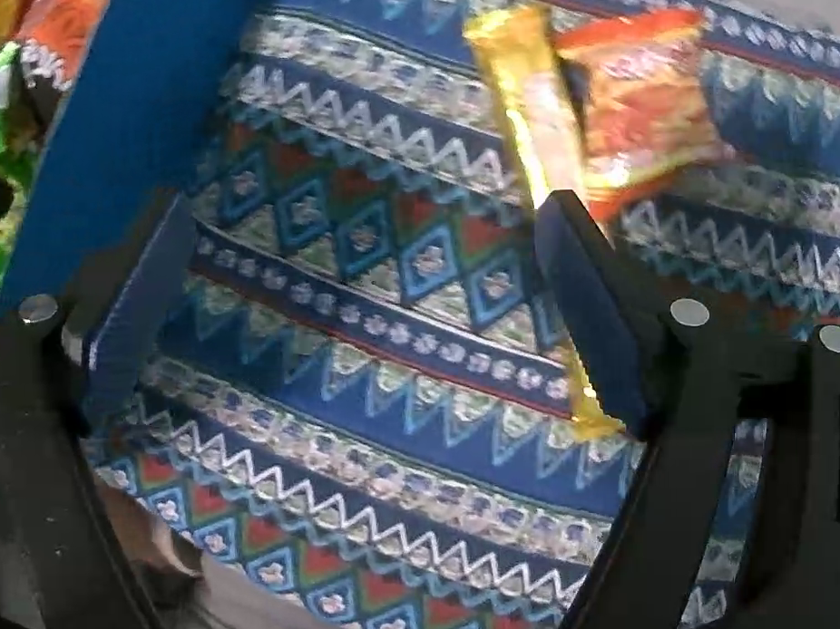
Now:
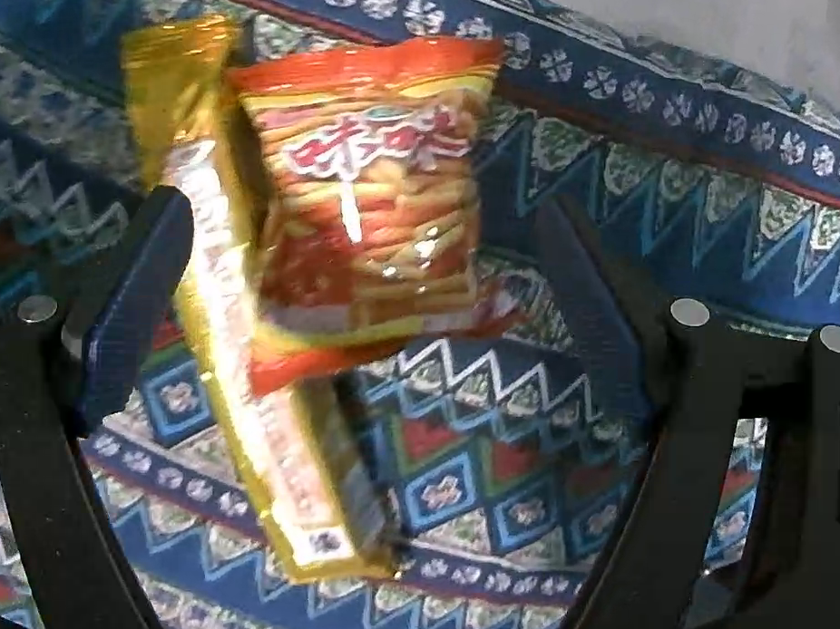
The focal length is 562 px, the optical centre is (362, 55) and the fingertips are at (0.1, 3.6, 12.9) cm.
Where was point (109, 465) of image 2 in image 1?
[427, 363]
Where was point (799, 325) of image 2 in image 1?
out of view
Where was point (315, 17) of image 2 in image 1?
[591, 6]
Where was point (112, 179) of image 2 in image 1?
[454, 122]
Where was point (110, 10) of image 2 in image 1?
[444, 10]
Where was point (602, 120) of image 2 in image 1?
[760, 56]
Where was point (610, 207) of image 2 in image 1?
[769, 109]
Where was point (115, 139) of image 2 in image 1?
[455, 95]
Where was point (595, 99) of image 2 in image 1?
[754, 43]
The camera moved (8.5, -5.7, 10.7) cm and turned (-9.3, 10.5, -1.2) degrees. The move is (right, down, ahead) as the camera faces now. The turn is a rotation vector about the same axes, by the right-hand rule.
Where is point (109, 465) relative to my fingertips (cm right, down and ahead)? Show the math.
In image 1: (427, 363)
Lens distortion: too large to triangulate
Depth ≈ 17.0 cm
Right of the camera ≈ -10.6 cm
Down from the camera ≈ 17.2 cm
Offset = (right, down, depth) - fingertips = (-10.6, 17.2, 17.0) - (0.1, 3.6, 12.9) = (-10.7, 13.6, 4.1) cm
If I closed now, would that point be between the fingertips? no
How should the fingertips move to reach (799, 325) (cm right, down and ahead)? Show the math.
In image 1: out of view, so can't triangulate
Depth ≈ 14.7 cm
Right of the camera ≈ 16.8 cm
Down from the camera ≈ 10.4 cm
Offset = (right, down, depth) - fingertips = (16.8, 10.4, 14.7) - (0.1, 3.6, 12.9) = (16.7, 6.8, 1.8) cm
If I closed now, would that point be between the fingertips? no
